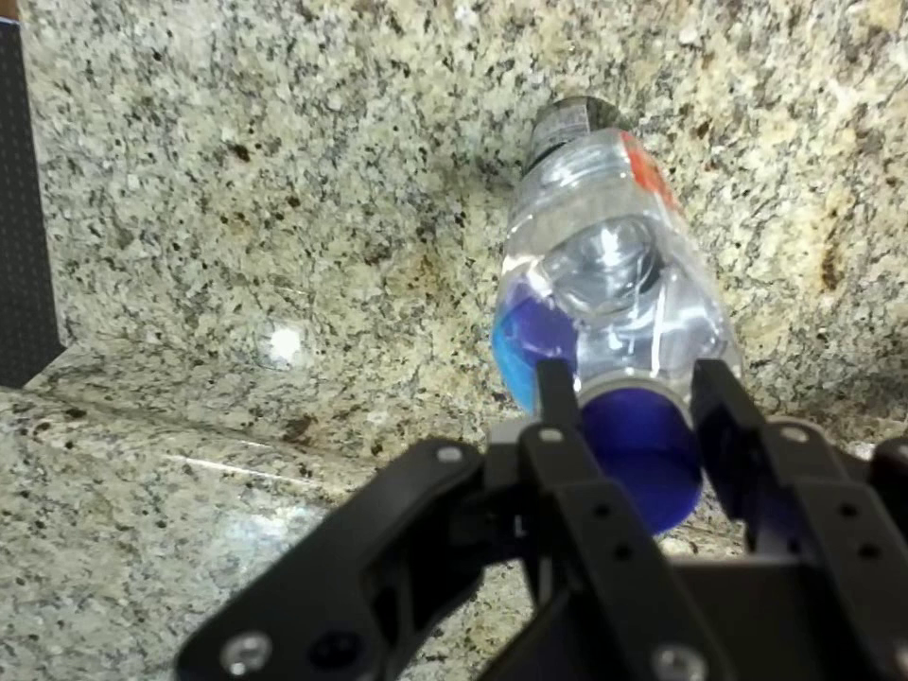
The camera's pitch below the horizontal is 59 degrees.
